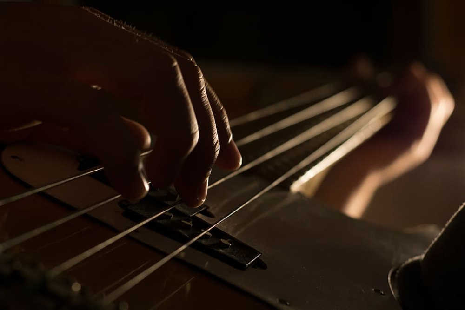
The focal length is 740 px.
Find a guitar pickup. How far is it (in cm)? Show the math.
Location: (191, 228)
Endpoints: (121, 200), (265, 266)
Size in the image = √((265 - 121)² + (266 - 200)²) = 158 px
Actual size ≈ 8.5 cm
Depth = focal length · actual size / size in the image = 740 · 8.5 / 158 = 39.8 cm
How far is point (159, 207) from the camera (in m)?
0.411
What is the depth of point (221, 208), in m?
0.442
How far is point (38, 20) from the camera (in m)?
0.389
